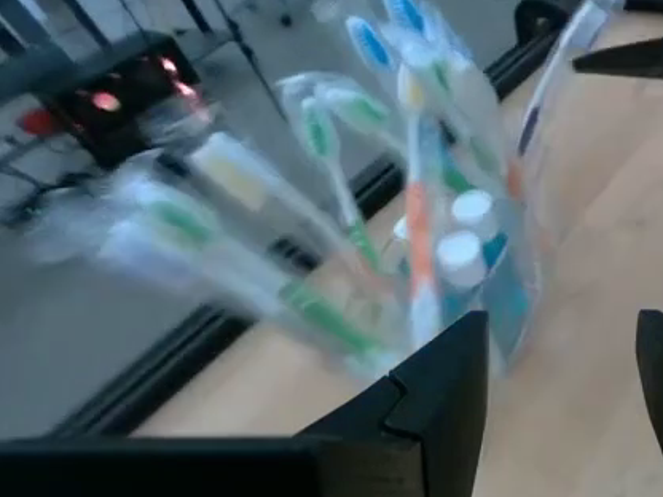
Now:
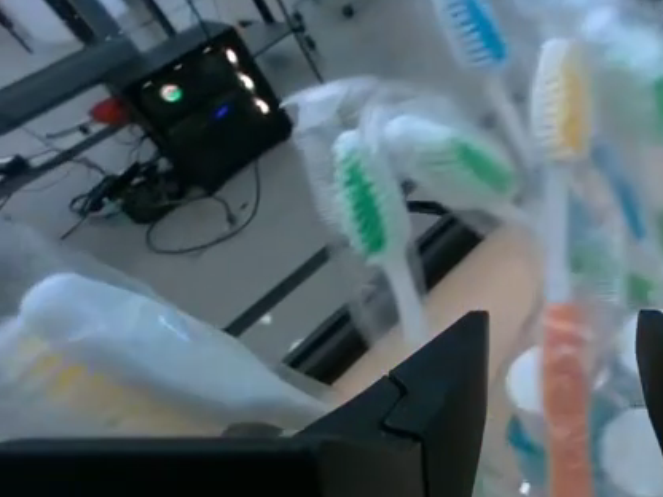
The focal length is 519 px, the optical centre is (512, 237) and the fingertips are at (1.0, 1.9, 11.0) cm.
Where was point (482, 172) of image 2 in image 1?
[370, 113]
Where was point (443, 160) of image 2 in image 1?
[352, 107]
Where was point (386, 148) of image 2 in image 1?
[326, 102]
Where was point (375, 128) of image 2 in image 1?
[321, 94]
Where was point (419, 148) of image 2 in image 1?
[340, 101]
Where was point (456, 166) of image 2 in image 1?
[358, 110]
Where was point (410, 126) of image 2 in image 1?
[336, 92]
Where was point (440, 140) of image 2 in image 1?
[350, 98]
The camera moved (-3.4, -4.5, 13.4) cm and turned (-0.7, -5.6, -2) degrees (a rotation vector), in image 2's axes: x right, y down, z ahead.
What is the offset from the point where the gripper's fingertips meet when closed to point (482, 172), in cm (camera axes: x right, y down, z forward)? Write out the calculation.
In image 1: (370, 113)
Lens distortion: too large to triangulate
Depth: about 11.9 cm
Right of the camera = (x - centre x) * depth / focal length = (482 - 512) * 11.9 / 519 = -0.7 cm
Down from the camera = (y - centre y) * depth / focal length = (172 - 237) * 11.9 / 519 = -1.5 cm
From the fingertips = (right, down, depth) - fingertips = (-0.7, -1.5, 11.9) - (1.0, 1.9, 11.0) = (-1.7, -3.4, 0.9) cm
Would the fingertips close on that exact spot? no
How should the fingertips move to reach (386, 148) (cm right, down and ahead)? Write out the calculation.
In image 1: (326, 102)
Lens distortion: too large to triangulate
Depth: about 10.9 cm
Right of the camera = (x - centre x) * depth / focal length = (386 - 512) * 10.9 / 519 = -2.6 cm
Down from the camera = (y - centre y) * depth / focal length = (148 - 237) * 10.9 / 519 = -1.9 cm
From the fingertips = (right, down, depth) - fingertips = (-2.6, -1.9, 10.9) - (1.0, 1.9, 11.0) = (-3.6, -3.8, -0.1) cm
Would the fingertips close on that exact spot? no
